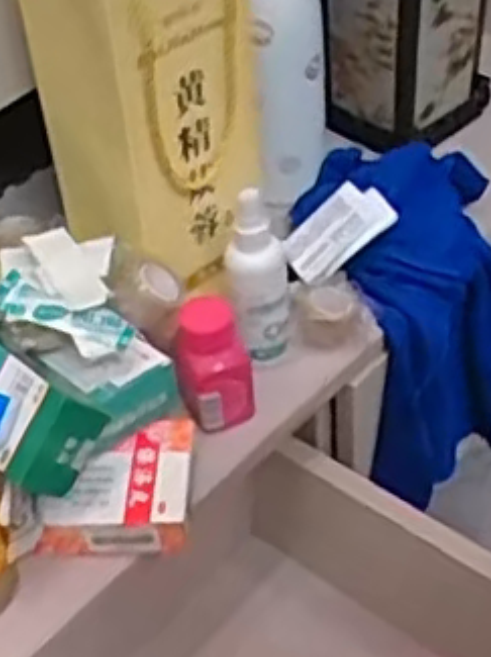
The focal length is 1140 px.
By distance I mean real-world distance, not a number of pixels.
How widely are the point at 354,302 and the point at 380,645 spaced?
24.8cm

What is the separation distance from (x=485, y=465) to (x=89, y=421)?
56.6 cm

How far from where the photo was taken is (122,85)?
2.206ft

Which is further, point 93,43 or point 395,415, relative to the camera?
point 395,415

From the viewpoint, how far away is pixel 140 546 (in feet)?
2.147

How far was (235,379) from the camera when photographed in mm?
708

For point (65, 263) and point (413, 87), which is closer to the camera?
point (65, 263)

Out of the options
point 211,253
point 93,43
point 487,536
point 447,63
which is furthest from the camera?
point 487,536

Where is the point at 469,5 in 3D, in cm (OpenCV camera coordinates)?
(17.0, -24.5, 87.5)

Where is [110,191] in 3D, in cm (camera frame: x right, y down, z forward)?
(-8.7, -8.8, 73.3)

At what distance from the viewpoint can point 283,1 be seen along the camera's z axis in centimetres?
79.0

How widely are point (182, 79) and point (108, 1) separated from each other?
0.256 feet

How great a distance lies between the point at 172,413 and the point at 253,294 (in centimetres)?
9.3

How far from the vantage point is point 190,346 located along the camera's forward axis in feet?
2.279

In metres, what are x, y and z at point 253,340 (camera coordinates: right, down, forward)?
(0.005, 0.008, 0.747)

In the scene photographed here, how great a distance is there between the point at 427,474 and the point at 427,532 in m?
0.130

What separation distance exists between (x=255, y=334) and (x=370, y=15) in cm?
28.0

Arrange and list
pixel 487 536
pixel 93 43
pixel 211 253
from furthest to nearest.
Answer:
pixel 487 536 > pixel 211 253 > pixel 93 43

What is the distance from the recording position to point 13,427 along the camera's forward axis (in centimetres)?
62.2

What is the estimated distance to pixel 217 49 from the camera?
702mm

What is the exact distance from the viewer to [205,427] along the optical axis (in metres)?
0.726

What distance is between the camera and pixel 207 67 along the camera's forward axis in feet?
2.308

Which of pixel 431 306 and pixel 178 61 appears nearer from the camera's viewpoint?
pixel 178 61
